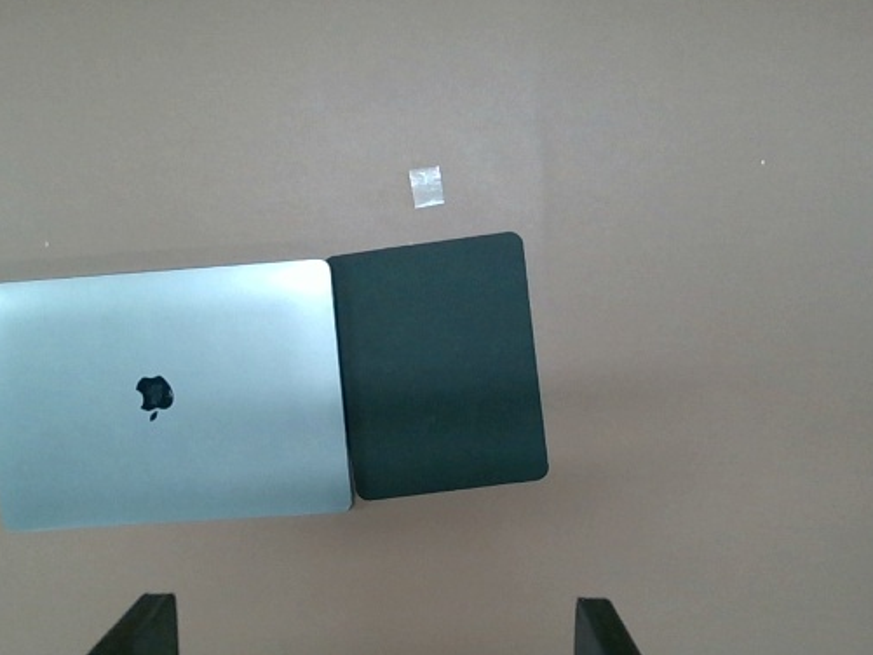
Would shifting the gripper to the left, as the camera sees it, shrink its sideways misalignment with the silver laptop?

yes

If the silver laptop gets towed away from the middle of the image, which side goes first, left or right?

left

